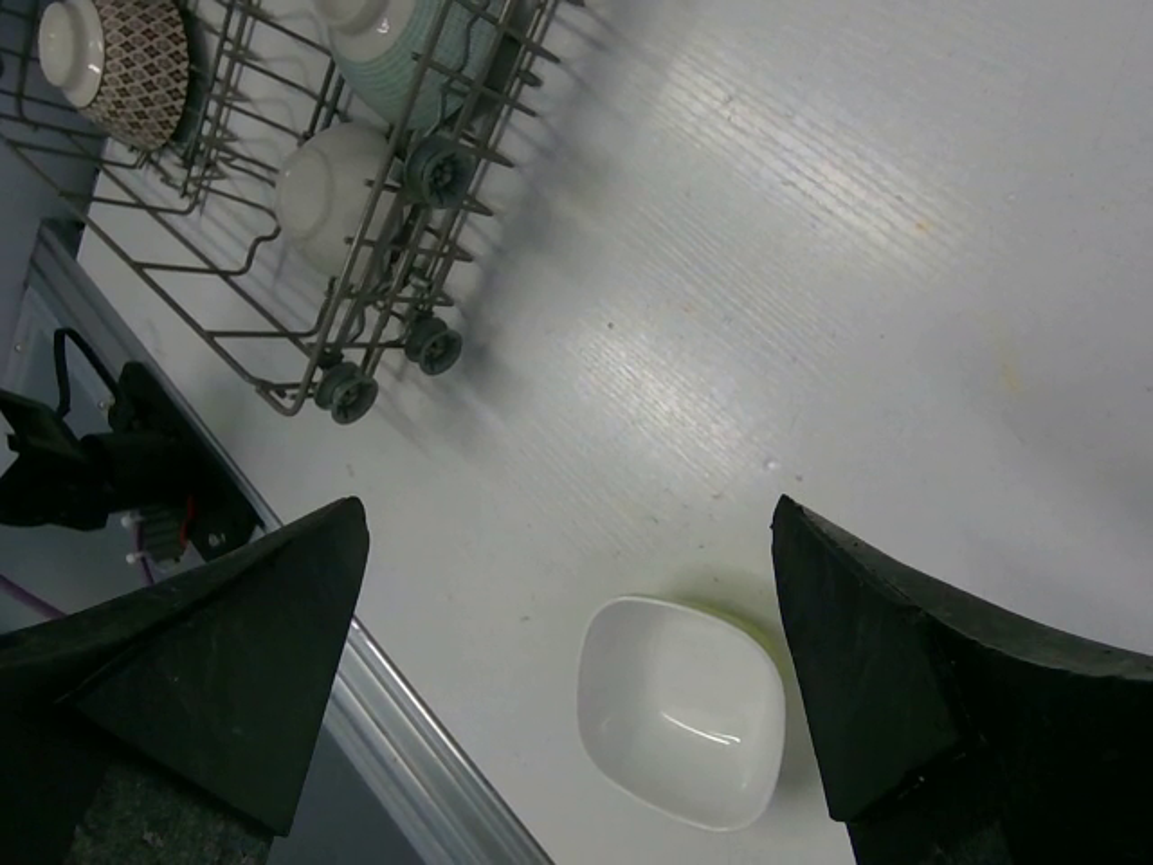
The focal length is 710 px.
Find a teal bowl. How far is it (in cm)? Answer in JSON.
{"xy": [373, 35], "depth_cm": 35.8}
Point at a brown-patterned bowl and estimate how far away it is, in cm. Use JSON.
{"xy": [121, 49], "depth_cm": 48.9}
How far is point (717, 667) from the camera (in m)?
0.356
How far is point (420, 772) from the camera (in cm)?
47.7
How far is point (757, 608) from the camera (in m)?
0.348
